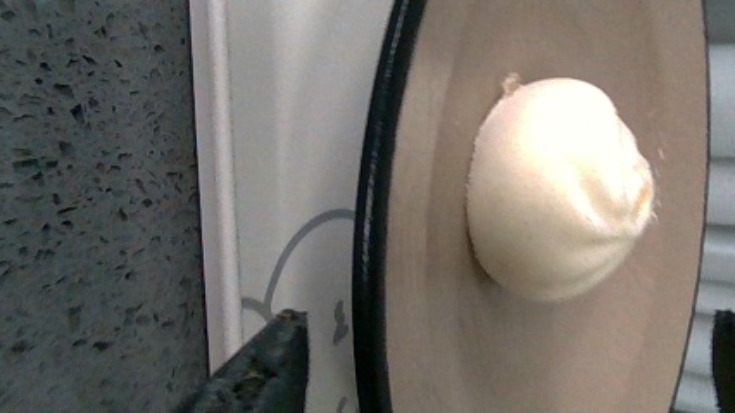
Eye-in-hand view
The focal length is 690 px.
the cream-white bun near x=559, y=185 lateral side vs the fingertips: Right
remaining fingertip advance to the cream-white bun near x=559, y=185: 6.3 cm
